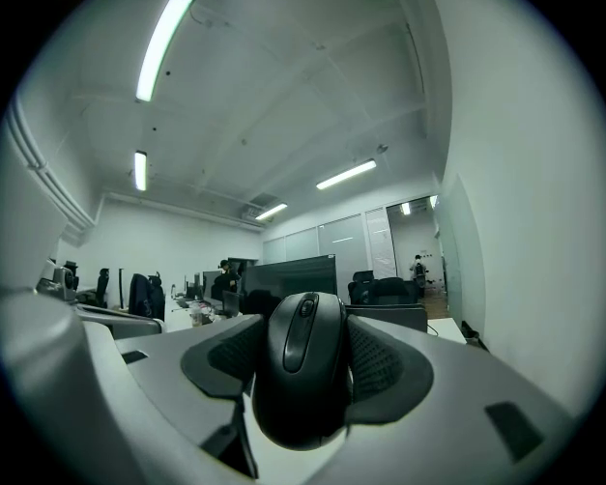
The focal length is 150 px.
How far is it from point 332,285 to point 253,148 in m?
3.50

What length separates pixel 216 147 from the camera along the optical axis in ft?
8.30

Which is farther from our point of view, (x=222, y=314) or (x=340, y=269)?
(x=340, y=269)

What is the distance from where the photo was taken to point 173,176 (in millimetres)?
2953

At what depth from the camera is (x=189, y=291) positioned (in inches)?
99.48

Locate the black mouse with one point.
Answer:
(302, 382)

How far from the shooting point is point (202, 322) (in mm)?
1042

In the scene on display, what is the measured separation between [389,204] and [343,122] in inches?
79.36

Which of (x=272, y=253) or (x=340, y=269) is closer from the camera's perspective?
(x=340, y=269)

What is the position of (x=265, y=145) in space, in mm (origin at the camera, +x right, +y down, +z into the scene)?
(-838, -2158, 2862)

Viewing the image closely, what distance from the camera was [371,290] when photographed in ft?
5.17

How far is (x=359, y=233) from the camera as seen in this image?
11.085 ft

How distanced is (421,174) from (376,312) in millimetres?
3617

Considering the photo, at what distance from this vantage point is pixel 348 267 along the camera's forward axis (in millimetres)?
3428

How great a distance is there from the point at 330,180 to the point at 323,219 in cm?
134.4

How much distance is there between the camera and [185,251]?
3.71m

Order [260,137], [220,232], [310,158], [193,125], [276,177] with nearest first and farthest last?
[193,125] → [260,137] → [310,158] → [276,177] → [220,232]

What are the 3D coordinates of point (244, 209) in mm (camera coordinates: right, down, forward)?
(-2289, -1298, 5404)
